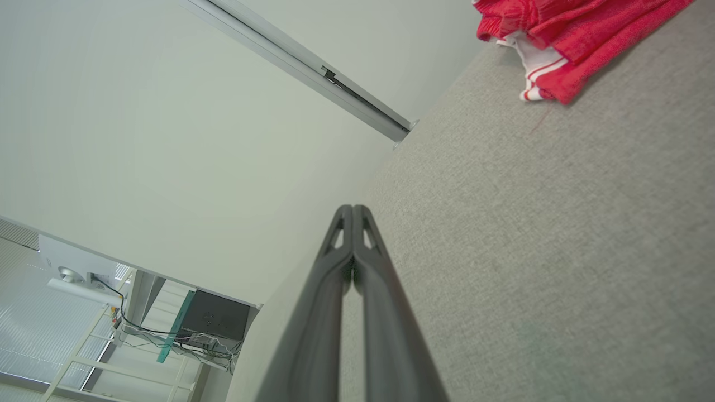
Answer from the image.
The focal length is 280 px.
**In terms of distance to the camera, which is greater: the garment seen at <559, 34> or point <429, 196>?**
Seen from the camera, of the garment seen at <559, 34> and point <429, 196> the further one is point <429, 196>.

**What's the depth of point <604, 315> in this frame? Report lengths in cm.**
Relative to the camera, point <604, 315> sits at a depth of 12.4 cm.

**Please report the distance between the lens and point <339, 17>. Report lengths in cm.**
The distance between the lens and point <339, 17> is 55.1 cm.

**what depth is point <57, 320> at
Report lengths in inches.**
The z-distance from the camera to point <57, 320> is 73.9 in.

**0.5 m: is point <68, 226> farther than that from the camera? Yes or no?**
Yes

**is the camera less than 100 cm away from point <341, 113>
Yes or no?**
Yes

